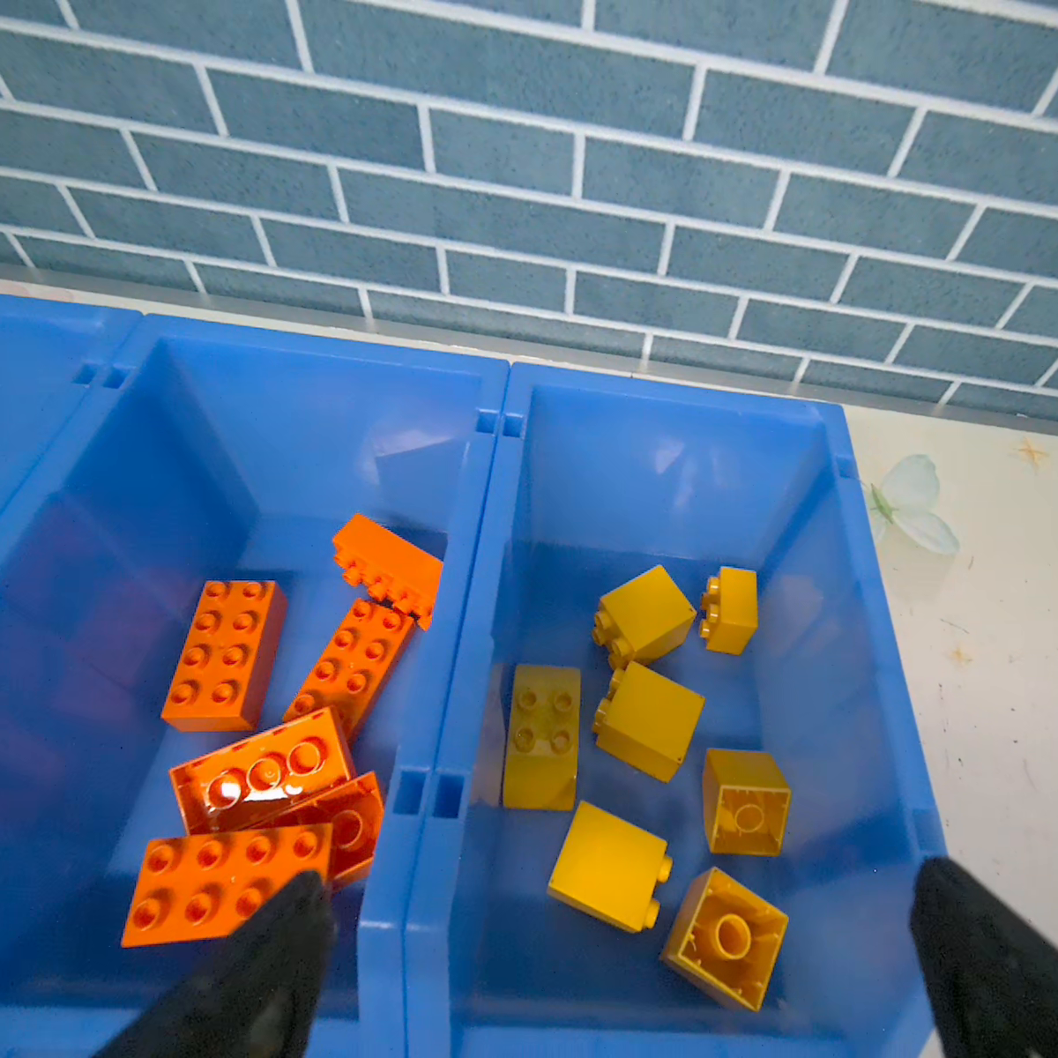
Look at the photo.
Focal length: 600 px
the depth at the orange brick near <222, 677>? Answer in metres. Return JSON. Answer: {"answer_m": 0.264}
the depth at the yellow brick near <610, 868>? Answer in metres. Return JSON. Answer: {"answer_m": 0.237}
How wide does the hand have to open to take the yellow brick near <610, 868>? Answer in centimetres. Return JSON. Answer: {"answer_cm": 3.9}
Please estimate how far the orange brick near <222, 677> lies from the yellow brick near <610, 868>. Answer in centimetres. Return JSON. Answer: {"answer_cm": 18.6}
